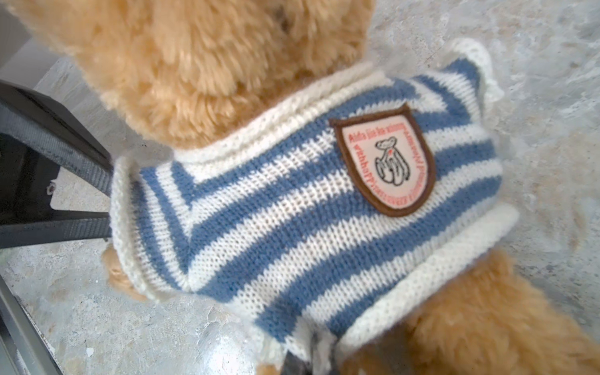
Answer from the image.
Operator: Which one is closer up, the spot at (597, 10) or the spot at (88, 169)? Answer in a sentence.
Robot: Looking at the spot at (597, 10) and the spot at (88, 169), the camera sits closer to the spot at (88, 169).
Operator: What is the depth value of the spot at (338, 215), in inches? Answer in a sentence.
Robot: The picture puts the spot at (338, 215) at a depth of 3.2 inches.
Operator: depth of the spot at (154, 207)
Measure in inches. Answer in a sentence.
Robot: As far as I can tell, the spot at (154, 207) is 3.9 inches from the camera.
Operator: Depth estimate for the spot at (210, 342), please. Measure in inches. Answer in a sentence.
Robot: The depth of the spot at (210, 342) is 7.3 inches.
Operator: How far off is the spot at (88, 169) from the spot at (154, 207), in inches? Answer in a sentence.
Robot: The vector from the spot at (154, 207) to the spot at (88, 169) has a length of 1.8 inches.
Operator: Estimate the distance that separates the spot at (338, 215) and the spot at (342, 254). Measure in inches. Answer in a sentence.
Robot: The segment joining the spot at (338, 215) and the spot at (342, 254) has a length of 0.4 inches.
